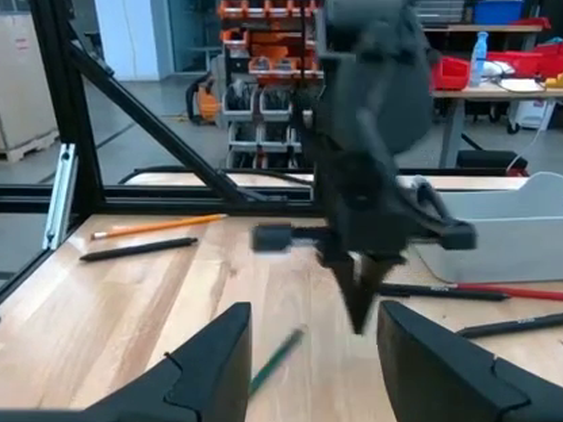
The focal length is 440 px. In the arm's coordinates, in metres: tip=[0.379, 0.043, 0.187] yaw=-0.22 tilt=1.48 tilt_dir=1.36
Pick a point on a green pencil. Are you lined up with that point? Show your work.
Green pencil: pixel (294, 337)
Going straight down, the gripper lands: below the image
Gap right in the image ≈ 0.004 m
Gap up in the image ≈ 0.237 m
Image right, in the arm's axes = (cos(yaw), sin(yaw)) = (cos(-0.22), sin(-0.22)) = (0.976, -0.218)
Image up, in the arm's axes = (-sin(yaw), cos(yaw)) = (0.218, 0.976)
Move = gap right × image right + gap up × image up = 0.004 × (0.976, -0.218) + 0.237 × (0.218, 0.976) = (0.056, 0.230) m
Target = tip + move = (0.379, 0.043) + (0.056, 0.230) = (0.435, 0.273) m
Length of the move = √(0.056² + 0.230²) = 0.237 m
Lined up (within 0.02 m)? 0.237 ≥ 0.02, so no
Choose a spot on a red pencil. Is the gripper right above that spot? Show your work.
Red pencil: pixel (517, 291)
Going straight down, the gripper lands: below the image
Gap right in the image ≈ 0.241 m
Gap up in the image ≈ 0.299 m
Image right, in the arm's axes = (cos(yaw), sin(yaw)) = (cos(-0.22), sin(-0.22)) = (0.976, -0.218)
Image up, in the arm's axes = (-sin(yaw), cos(yaw)) = (0.218, 0.976)
Move = gap right × image right + gap up × image up = 0.241 × (0.976, -0.218) + 0.299 × (0.218, 0.976) = (0.300, 0.239) m
Target = tip + move = (0.379, 0.043) + (0.300, 0.239) = (0.679, 0.282) m
Length of the move = √(0.300² + 0.239²) = 0.384 m
Lined up (within 0.02 m)? 0.384 ≥ 0.02, so no
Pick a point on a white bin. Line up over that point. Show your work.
White bin: pixel (542, 242)
Going straight down, the gripper lands: below the image
Gap right in the image ≈ 0.265 m
Gap up in the image ≈ 0.318 m
Image right, in the arm's axes = (cos(yaw), sin(yaw)) = (cos(-0.22), sin(-0.22)) = (0.976, -0.218)
Image up, in the arm's axes = (-sin(yaw), cos(yaw)) = (0.218, 0.976)
Move = gap right × image right + gap up × image up = 0.265 × (0.976, -0.218) + 0.318 × (0.218, 0.976) = (0.328, 0.253) m
Target = tip + move = (0.379, 0.043) + (0.328, 0.253) = (0.707, 0.296) m
Length of the move = √(0.328² + 0.253²) = 0.414 m
Lined up before the move (within 0.02 m)? 0.414 ≥ 0.02, so no
